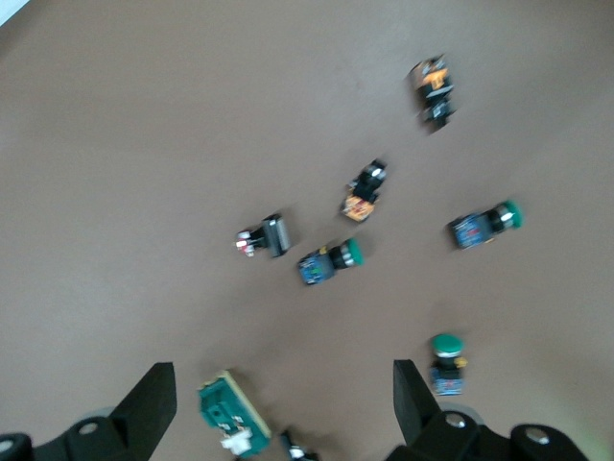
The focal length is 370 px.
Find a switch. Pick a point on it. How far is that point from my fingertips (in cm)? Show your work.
Where the fingertips would meet: at (284, 367), depth ≈ 16.4 cm
Switch: at (230, 415), depth ≈ 49.4 cm
Ahead = object depth − fingertip depth = 49.4 − 16.4 = 33.0 cm
Right of the fingertips ≈ -9.5 cm
Down from the fingertips ≈ 18.6 cm
Distance = √(ahead² + right² + down²) = √(33.0² + (-9.5)² + 18.6²) = 39.1 cm
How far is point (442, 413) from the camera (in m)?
0.108
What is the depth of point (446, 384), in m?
0.493
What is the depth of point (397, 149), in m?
0.465
